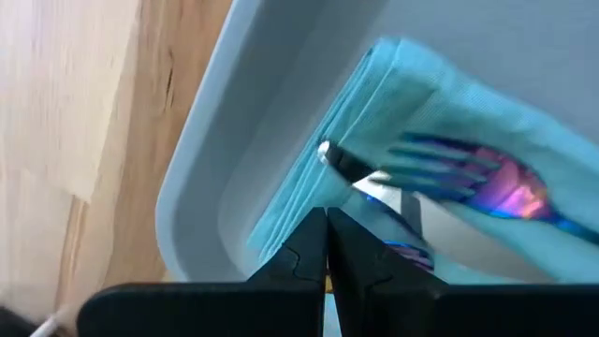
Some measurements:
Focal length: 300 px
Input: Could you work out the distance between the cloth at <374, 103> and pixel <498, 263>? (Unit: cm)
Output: roughly 8.5 cm
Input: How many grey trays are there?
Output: One
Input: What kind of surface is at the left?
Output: Light brown wood
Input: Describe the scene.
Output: A grey tray with raised edges sits on a wooden surface. Inside it is folded teal cloth with a shiny, rainbow-coloured fork and other slim, shiny items on top. Black gripper parts are visible at the bottom of the view.
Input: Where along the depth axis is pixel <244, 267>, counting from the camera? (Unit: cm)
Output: roughly 15.8 cm
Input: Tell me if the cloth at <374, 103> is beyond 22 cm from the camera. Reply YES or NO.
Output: NO
